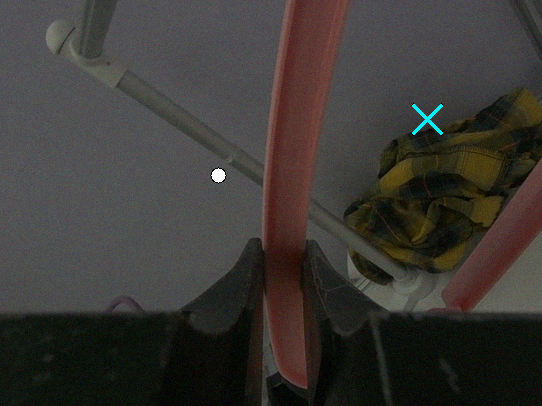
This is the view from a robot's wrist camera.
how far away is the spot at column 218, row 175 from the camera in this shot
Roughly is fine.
About 565 millimeters from the camera.
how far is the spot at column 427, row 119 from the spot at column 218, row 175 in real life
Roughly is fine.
Just about 360 millimeters.
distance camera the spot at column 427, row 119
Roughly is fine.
Looks like 606 millimeters.
